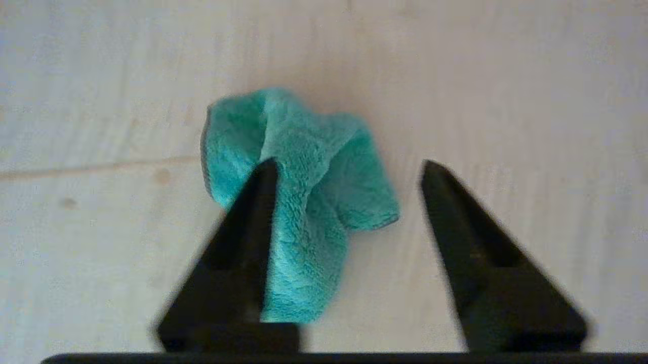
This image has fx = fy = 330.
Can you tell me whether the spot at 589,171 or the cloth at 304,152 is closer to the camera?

Should be the cloth at 304,152.

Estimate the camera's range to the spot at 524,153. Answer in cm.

26.6 centimeters.

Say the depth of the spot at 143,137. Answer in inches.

10.9 inches or so.

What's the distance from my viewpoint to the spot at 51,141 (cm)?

That's 27.8 centimeters.

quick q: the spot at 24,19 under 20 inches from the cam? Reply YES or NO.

YES.

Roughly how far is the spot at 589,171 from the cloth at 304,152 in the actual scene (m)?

That's roughly 0.232 meters.

